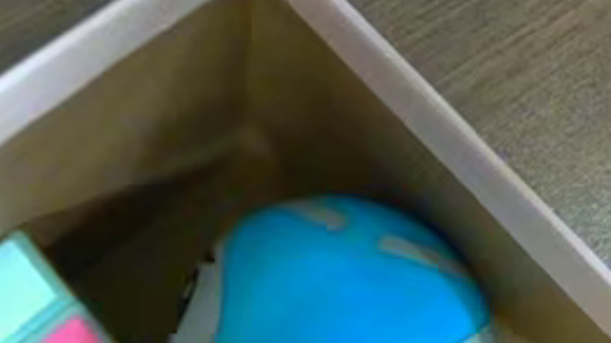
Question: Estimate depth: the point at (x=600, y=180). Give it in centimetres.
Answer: Approx. 22.6 centimetres.

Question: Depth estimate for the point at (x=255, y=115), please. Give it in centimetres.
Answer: Approx. 18.8 centimetres.

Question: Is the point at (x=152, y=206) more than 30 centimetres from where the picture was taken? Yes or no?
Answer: No.

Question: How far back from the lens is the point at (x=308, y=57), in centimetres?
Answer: Approx. 13.6 centimetres.

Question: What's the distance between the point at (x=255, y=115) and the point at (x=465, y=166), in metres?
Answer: Approx. 0.079 metres.

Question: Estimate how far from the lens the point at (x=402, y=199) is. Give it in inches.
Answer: Approx. 5.7 inches.

